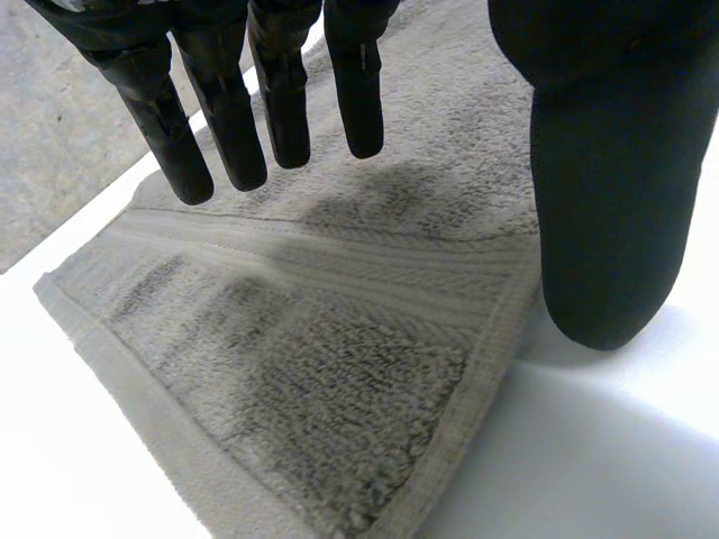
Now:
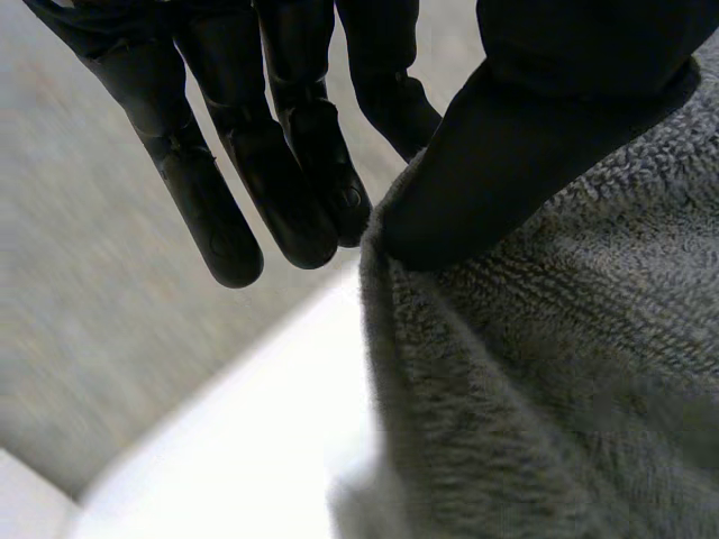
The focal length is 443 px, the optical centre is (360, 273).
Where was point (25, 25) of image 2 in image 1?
out of view
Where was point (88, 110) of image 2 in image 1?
out of view
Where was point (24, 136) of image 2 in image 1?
out of view
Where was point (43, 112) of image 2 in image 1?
out of view
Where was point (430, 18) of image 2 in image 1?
out of view
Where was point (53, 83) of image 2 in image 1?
out of view
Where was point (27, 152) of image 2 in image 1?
out of view
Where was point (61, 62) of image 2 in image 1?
out of view
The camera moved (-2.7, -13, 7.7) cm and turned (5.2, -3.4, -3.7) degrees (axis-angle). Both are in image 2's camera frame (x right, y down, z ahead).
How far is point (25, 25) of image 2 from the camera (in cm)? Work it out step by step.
In image 1: out of view, so can't triangulate
Depth ≈ 48.3 cm
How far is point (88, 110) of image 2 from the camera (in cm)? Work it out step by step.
In image 1: out of view, so can't triangulate
Depth ≈ 51.5 cm
